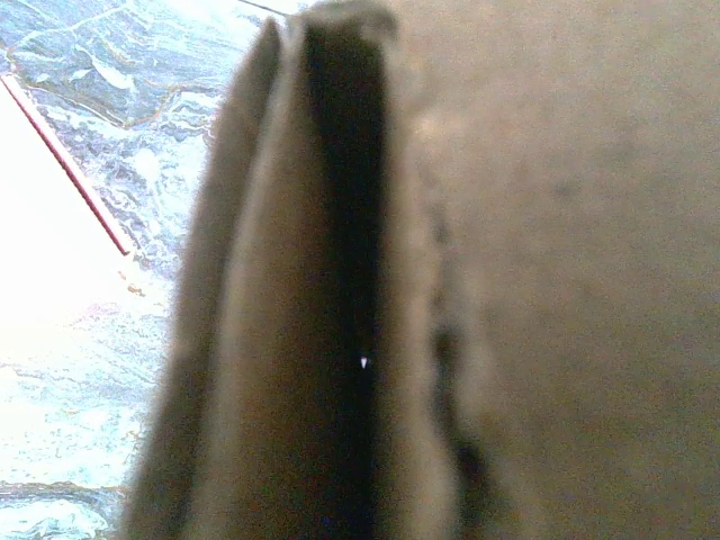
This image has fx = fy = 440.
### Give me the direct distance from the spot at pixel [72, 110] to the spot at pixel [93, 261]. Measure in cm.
11.2 cm

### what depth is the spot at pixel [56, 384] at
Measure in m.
0.261 m

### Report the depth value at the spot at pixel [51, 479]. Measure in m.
0.250 m

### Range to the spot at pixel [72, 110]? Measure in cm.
29.7 cm

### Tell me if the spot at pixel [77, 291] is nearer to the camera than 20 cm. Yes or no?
no

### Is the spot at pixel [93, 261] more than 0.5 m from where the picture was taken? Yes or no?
no

